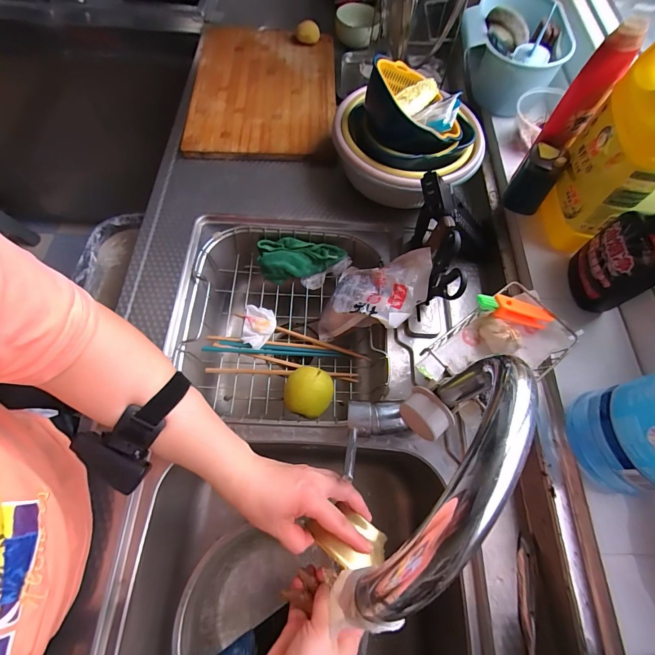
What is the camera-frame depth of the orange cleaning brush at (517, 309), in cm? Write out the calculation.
Edge pixels: (488, 298), (554, 319)
Physical size across the line of sight ≈ 8.1 cm
Size in pixels = sqrt((554 - 488)^2 + (319 - 298)^2) = 69 px
Focal length ≈ 340 px
Depth = focal length * physical size / size in pixels = 340 * 8.1 / 69 = 39.9 cm
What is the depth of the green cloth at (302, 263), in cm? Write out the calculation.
Edge pixels: (258, 262), (347, 254)
Physical size across the line of sight ≈ 15.9 cm
Size in pixels = sqrt((347 - 258)^2 + (262 - 254)^2) = 89 px
Depth = focal length * physical size / size in pixels = 340 * 15.9 / 89 = 60.7 cm
